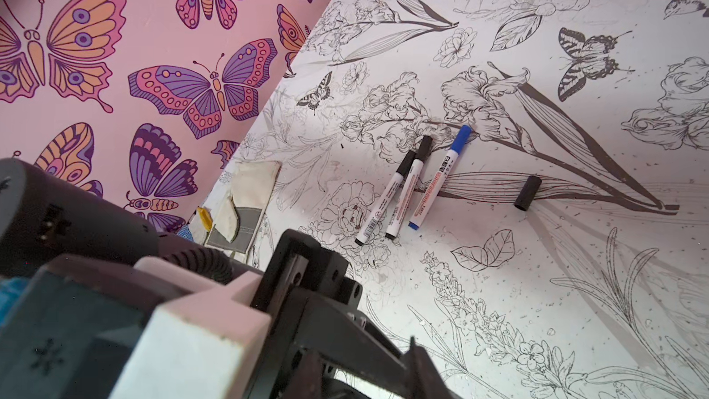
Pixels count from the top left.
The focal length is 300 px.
<question>When the black plastic cap at [532, 184] is dragged toward the photo's centre, which side of it leads, left or right?
A. left
B. right</question>
<answer>A</answer>
<question>With x increasing rightward, is the step dx from the image centre to the blue cap at [464, 134] positive?
A. no
B. yes</question>
<answer>B</answer>
<question>If this photo were printed on thin paper and viewed from the front, which side would the blue cap at [464, 134] be on, right or left?
A. left
B. right</question>
<answer>B</answer>
